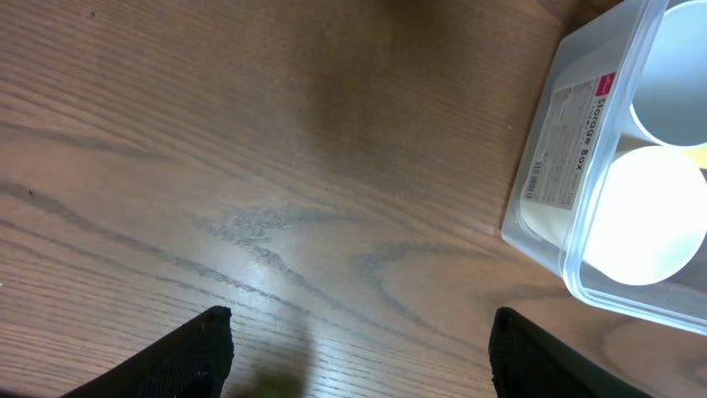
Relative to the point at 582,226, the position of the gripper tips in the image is lower.
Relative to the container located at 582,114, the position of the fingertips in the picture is lower.
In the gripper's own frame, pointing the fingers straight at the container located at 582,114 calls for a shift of 135 mm right and 24 mm up.
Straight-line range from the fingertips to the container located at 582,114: 201 mm.
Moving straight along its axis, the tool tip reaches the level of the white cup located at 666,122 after 138 mm.
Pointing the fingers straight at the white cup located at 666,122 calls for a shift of 181 mm right and 22 mm up.
